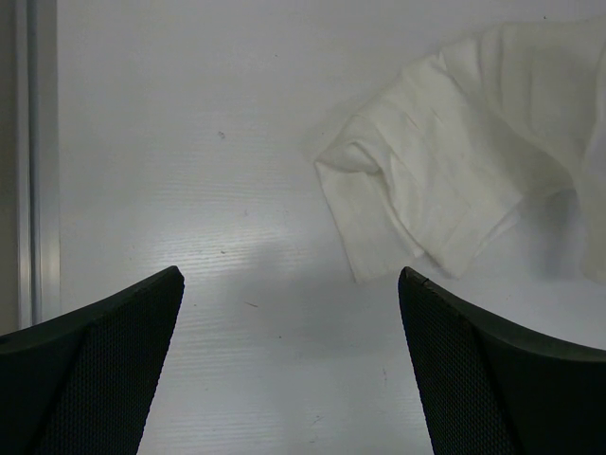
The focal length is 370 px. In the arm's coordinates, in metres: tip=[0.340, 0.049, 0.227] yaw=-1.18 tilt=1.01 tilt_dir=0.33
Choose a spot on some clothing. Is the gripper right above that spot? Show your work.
Clothing: pixel (445, 190)
Spot straight below the gripper: (274, 275)
Gap right in the picture ≈ 0.175 m
Gap up in the picture ≈ 0.090 m
Picture right, in the arm's axes = (cos(yaw), sin(yaw)) = (cos(-1.18), sin(-1.18)) = (0.381, -0.925)
Picture up, in the arm's axes = (-sin(yaw), cos(yaw)) = (0.925, 0.381)
Move = gap right × picture right + gap up × picture up = 0.175 × (0.381, -0.925) + 0.090 × (0.925, 0.381) = (0.150, -0.128) m
Goal = tip + move = (0.340, 0.049) + (0.150, -0.128) = (0.490, -0.079) m
Distance to move = √(0.150² + (-0.128)²) = 0.197 m
Lined up (within 0.02 m)? 0.197 ≥ 0.02, so no
